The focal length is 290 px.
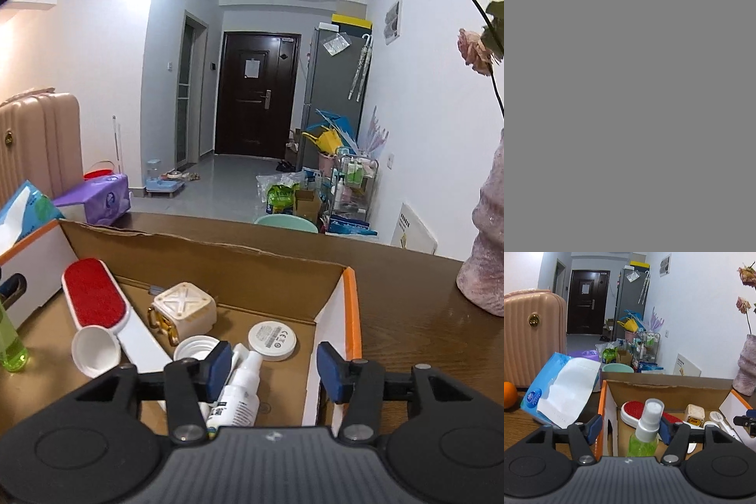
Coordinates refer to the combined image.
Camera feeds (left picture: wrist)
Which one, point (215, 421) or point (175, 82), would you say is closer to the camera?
point (215, 421)

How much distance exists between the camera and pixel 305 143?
2703 mm

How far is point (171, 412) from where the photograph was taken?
62 mm

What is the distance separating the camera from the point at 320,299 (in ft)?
0.802

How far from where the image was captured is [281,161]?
447.8 cm

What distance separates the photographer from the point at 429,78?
94.4 centimetres

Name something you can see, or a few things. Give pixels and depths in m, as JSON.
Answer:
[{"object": "white round disc", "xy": [272, 340], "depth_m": 0.231}, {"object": "white cap", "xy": [197, 348], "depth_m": 0.210}, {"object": "red lint brush", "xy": [94, 297], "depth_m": 0.235}, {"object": "cream cube", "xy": [185, 310], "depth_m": 0.224}, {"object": "white scoop", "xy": [94, 355], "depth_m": 0.190}]

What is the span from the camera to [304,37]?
343.8 cm

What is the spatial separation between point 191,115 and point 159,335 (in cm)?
397.0

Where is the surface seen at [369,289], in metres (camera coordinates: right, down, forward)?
(0.139, 0.043, 0.321)

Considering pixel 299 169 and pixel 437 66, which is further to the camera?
pixel 299 169

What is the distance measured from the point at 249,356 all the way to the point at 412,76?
162.0 cm

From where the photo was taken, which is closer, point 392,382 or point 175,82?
point 392,382

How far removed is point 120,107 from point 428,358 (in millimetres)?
2864

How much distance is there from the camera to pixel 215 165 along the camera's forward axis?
12.716 ft

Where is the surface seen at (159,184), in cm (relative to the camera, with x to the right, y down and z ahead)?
(-91.7, -67.8, 270.8)

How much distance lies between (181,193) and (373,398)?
2.918 m

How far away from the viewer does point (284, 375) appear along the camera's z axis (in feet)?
0.688
